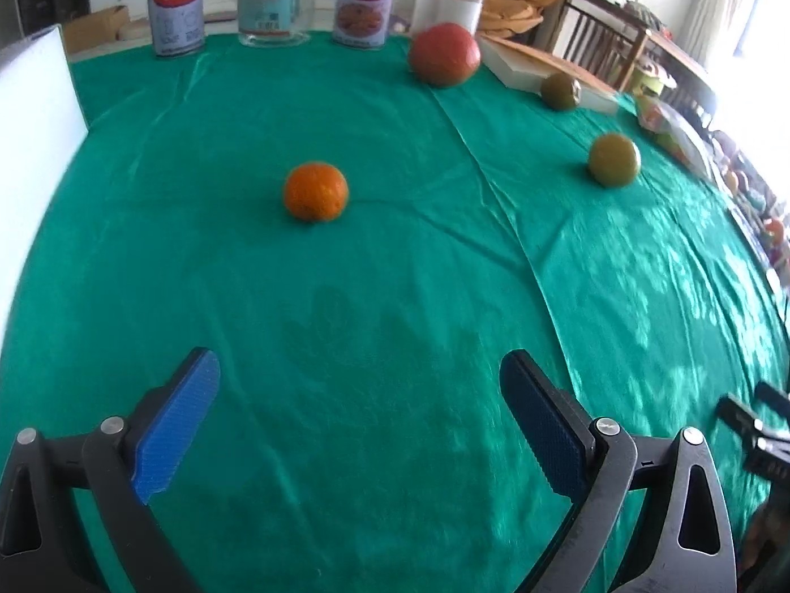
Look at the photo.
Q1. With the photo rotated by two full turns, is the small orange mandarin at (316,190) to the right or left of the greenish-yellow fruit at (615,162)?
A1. left

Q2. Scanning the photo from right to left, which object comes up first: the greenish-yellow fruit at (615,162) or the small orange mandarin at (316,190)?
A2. the greenish-yellow fruit

